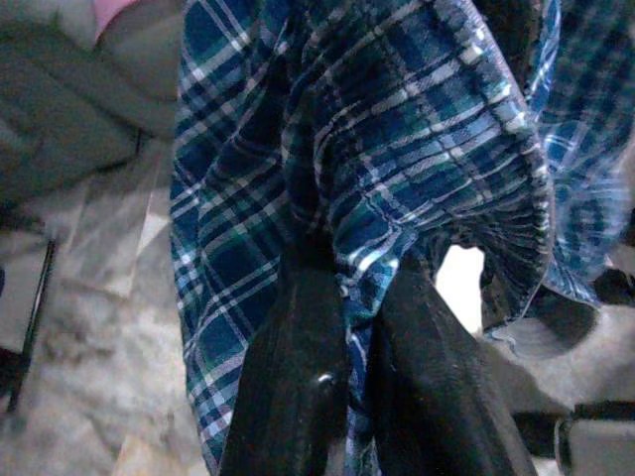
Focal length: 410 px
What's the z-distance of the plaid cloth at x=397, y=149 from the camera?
66 mm

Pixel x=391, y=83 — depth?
64 mm

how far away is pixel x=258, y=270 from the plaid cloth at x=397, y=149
60 mm

